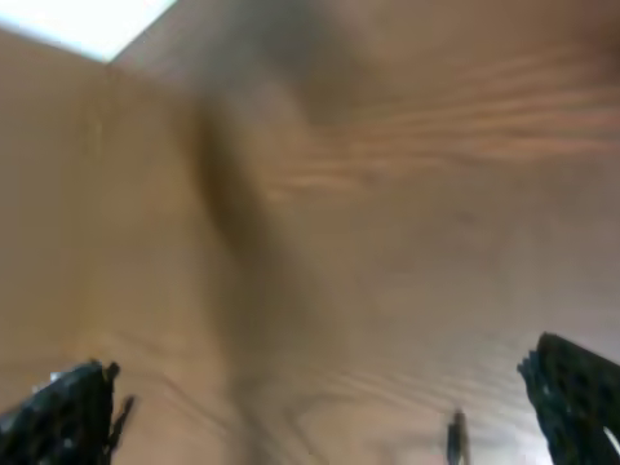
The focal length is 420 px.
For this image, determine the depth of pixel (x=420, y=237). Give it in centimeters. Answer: 31.9 cm.
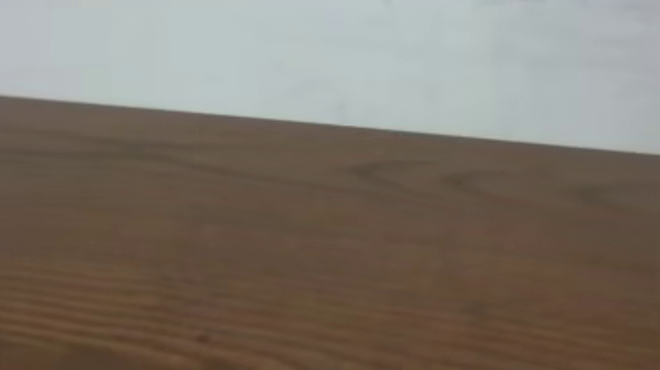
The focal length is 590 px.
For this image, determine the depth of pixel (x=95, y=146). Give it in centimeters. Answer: 56.3 cm.
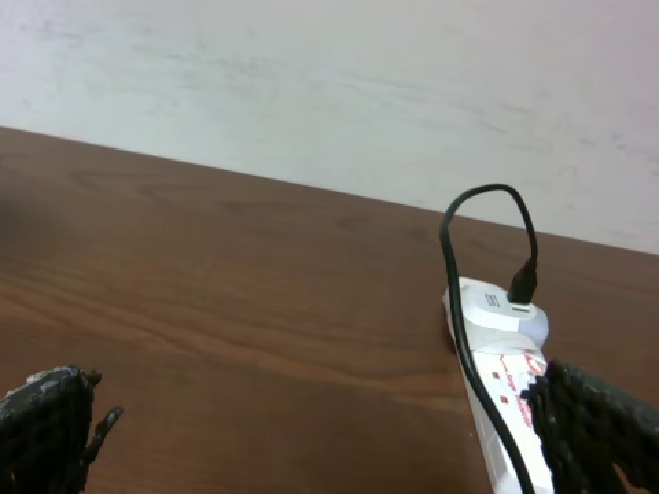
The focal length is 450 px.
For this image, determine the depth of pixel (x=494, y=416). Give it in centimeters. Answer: 27.9 cm.
